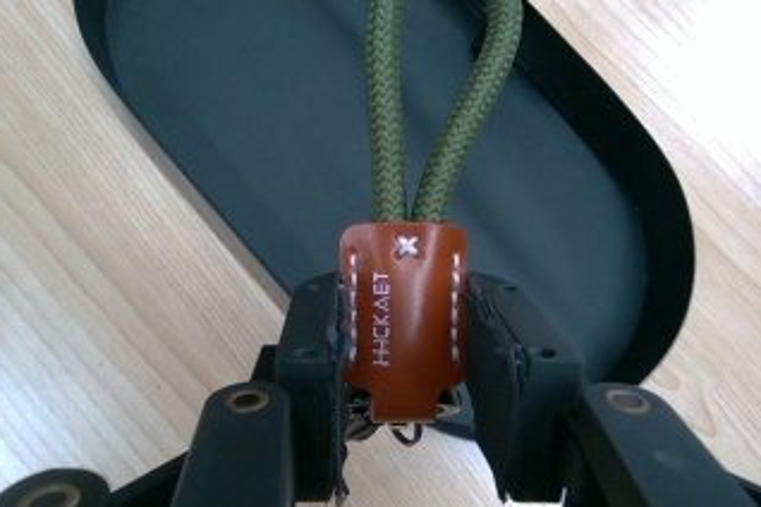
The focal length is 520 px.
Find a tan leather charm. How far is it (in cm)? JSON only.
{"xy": [400, 257], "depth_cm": 8.5}
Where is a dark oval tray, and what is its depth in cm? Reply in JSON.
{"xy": [235, 72], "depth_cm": 23.6}
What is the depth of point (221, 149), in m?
0.231
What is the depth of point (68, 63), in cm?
23.2
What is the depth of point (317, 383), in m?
0.074
